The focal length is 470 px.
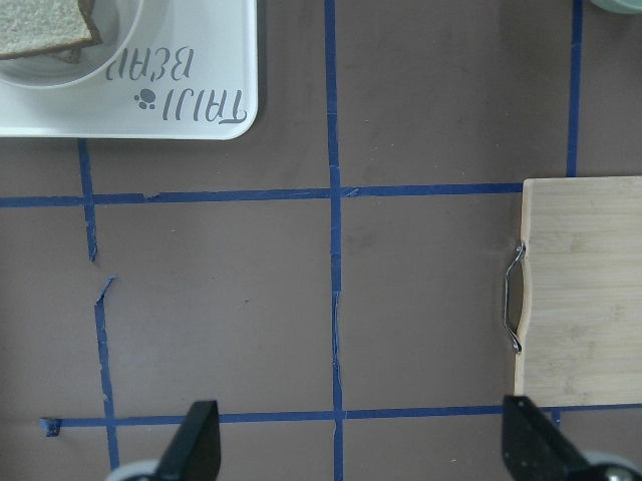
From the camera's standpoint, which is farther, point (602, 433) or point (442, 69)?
point (602, 433)

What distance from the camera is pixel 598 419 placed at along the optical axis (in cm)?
50.6

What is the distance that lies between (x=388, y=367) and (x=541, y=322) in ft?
0.532

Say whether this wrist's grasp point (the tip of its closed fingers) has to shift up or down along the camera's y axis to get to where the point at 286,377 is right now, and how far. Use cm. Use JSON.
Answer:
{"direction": "down", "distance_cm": 8.8}

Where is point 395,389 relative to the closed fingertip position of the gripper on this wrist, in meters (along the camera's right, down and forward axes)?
(0.066, 0.102, 0.340)

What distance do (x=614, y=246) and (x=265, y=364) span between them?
37.3 centimetres

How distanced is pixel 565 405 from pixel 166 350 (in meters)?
0.423

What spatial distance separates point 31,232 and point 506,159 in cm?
47.7

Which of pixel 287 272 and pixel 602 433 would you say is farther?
pixel 602 433

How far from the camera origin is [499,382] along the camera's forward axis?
0.500 m

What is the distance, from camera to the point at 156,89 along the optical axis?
0.446 metres

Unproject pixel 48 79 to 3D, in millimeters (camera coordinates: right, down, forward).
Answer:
(-261, -153, 441)

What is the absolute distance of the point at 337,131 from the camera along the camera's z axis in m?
0.456

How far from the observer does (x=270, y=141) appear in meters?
0.457

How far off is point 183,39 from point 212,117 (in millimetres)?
76

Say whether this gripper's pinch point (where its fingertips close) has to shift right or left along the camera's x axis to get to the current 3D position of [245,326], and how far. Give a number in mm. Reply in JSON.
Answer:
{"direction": "left", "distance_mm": 93}

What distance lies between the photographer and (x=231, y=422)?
50.3 centimetres

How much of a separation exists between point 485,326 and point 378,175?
0.194 meters

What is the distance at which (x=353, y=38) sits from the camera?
44.3 cm

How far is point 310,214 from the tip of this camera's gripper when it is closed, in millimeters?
321

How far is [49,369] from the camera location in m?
0.486

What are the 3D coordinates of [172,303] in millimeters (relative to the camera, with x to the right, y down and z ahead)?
(-155, 64, 479)

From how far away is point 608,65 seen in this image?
45.1cm

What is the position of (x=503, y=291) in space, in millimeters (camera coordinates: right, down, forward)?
(186, 52, 483)
